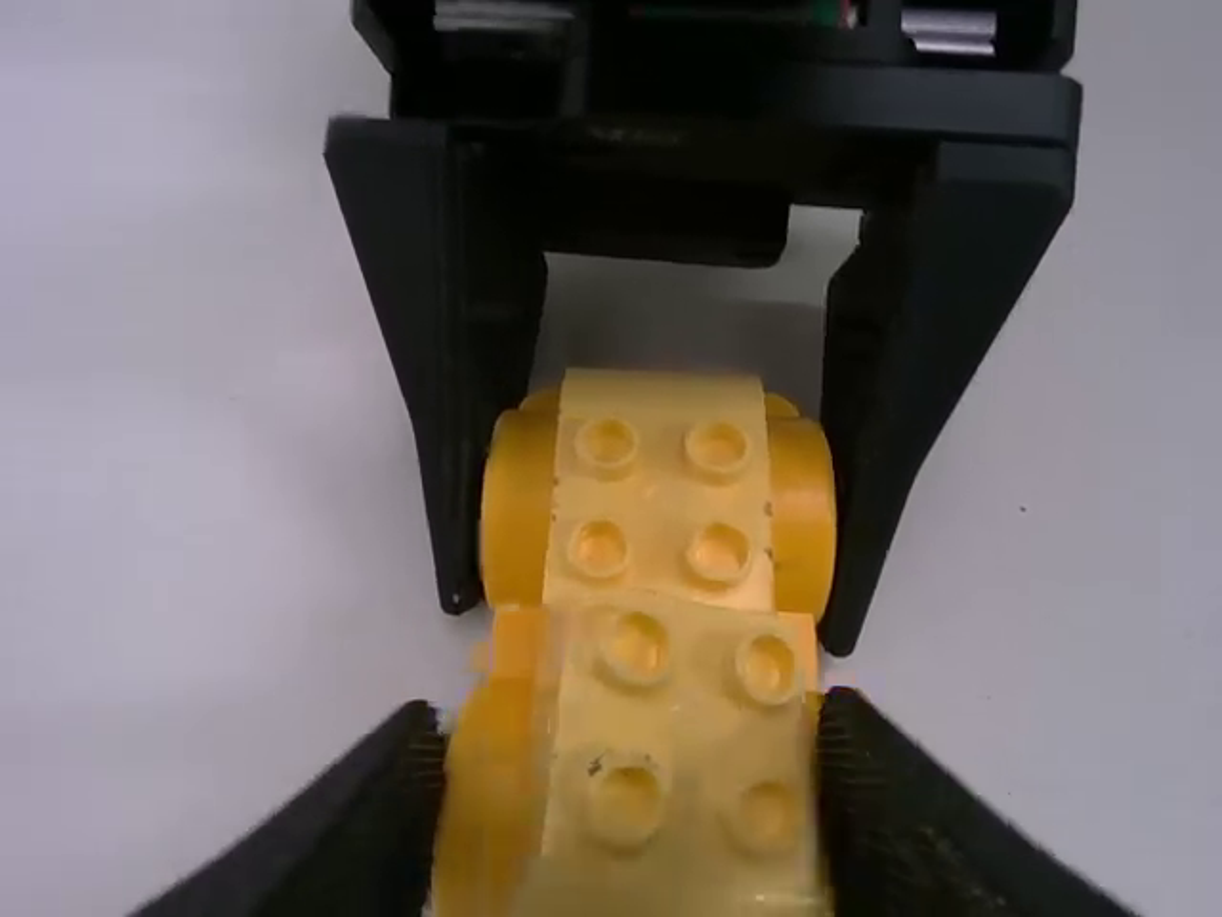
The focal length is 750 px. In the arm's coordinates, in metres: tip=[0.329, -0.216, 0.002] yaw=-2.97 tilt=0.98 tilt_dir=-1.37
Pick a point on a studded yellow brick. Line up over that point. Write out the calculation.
Studded yellow brick: at (659, 767)
Where the gripper would land: (631, 736)
Error right in the image ≈ 0.004 m
Error up in the image ≈ -0.006 m
Image right, in the arm's axes = (cos(yaw), sin(yaw)) = (cos(-2.97), sin(-2.97)) = (-0.985, -0.171)
Image up, in the arm's axes = (-sin(yaw), cos(yaw)) = (0.171, -0.985)
Move = error right × image right + error up × image up = 0.004 × (-0.985, -0.171) + (-0.006) × (0.171, -0.985) = (-0.005, 0.005) m
Goal = tip + move = (0.329, -0.216) + (-0.005, 0.005) = (0.324, -0.211) m
Length of the move = √((-0.005)² + 0.005²) = 0.007 m
Lined up before moving (within 0.02 m)? 0.007 < 0.02, so yes
